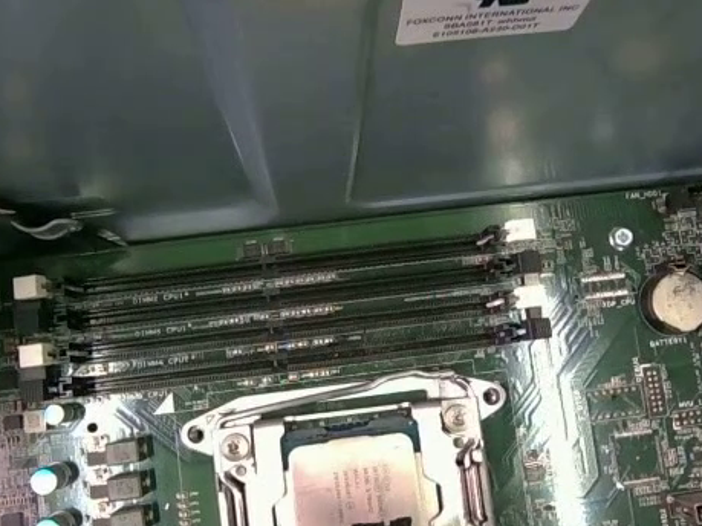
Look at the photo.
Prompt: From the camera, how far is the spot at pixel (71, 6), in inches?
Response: 3.4

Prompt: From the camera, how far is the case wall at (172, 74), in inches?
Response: 4.2

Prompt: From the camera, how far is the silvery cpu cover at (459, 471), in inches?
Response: 7.2

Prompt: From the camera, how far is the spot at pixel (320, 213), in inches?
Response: 7.7

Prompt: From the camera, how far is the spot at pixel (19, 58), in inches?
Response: 3.9

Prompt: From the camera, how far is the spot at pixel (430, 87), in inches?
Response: 4.7

